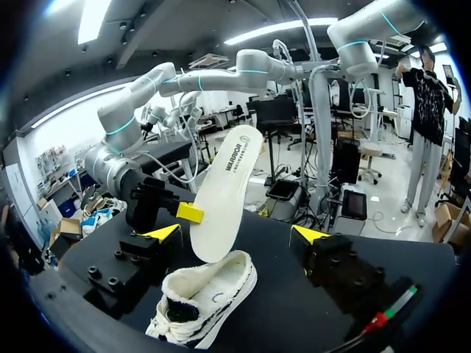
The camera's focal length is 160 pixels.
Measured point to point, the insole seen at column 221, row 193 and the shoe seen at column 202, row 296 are 20 cm apart.
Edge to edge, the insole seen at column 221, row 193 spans 7 cm.
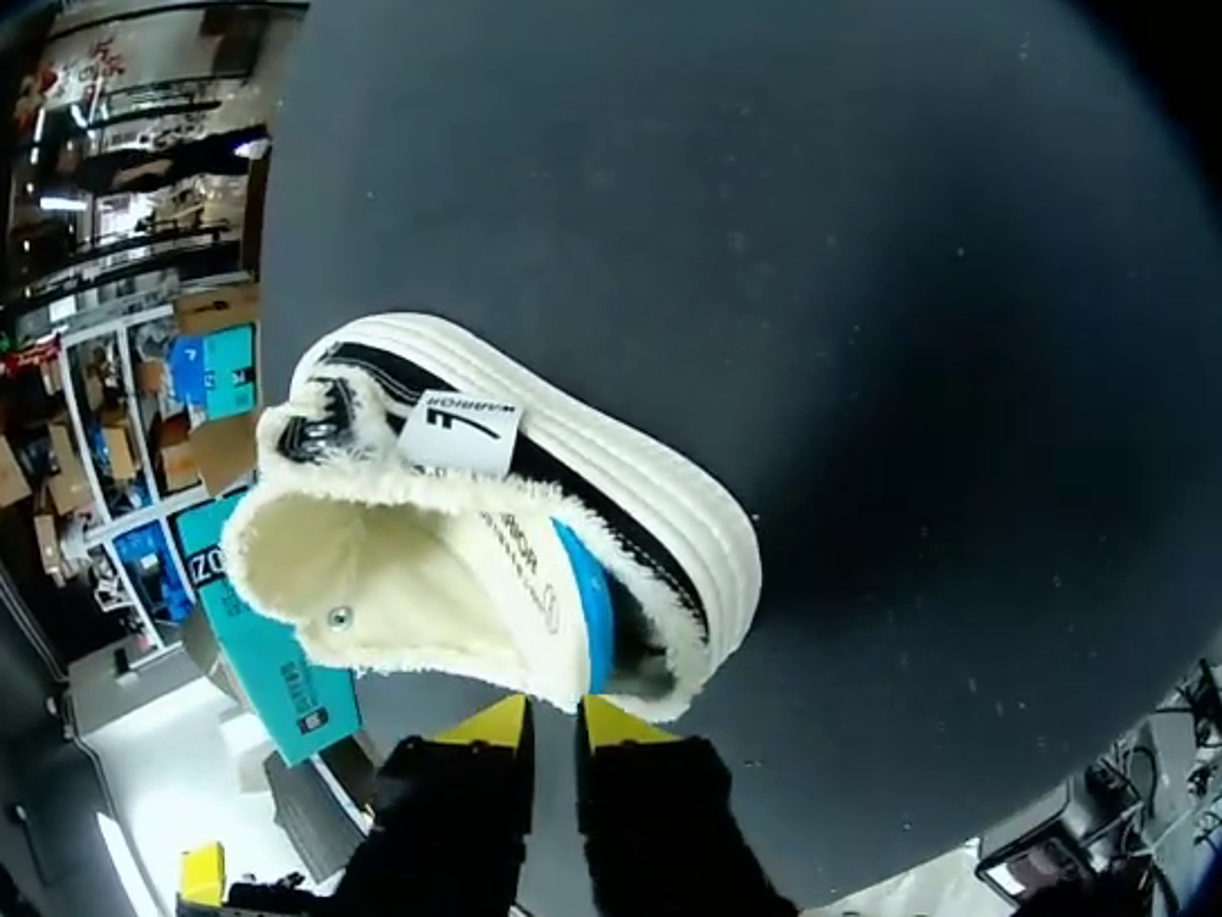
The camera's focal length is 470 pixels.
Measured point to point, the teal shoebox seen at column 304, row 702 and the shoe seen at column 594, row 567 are 57 cm apart.
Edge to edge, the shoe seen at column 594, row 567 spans 11 cm.
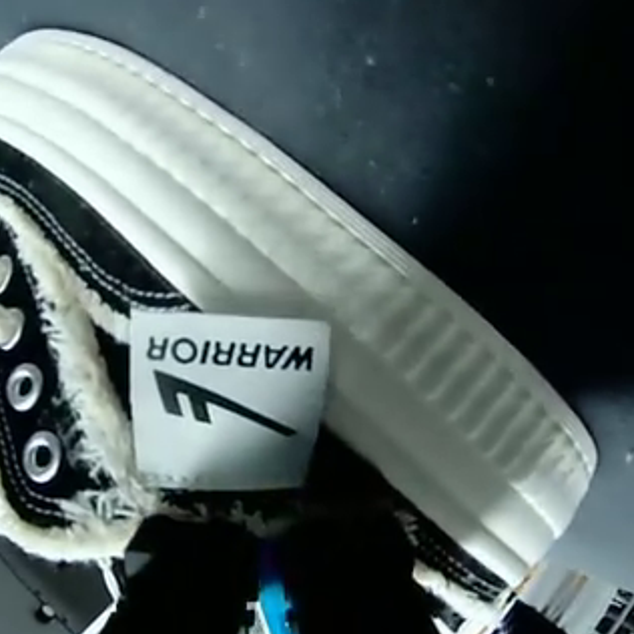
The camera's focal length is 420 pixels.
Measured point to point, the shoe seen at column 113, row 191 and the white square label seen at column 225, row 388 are 5 cm apart.
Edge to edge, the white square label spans 4 cm.
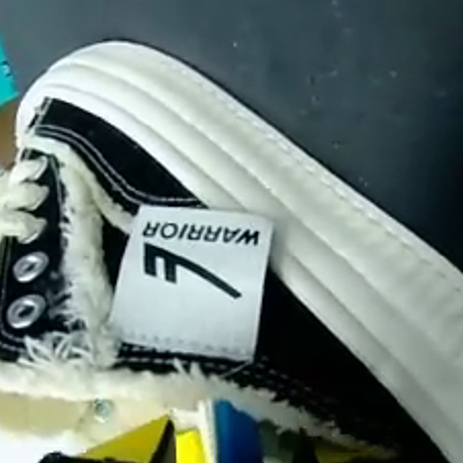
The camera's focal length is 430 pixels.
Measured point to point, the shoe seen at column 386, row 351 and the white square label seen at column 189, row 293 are 5 cm apart.
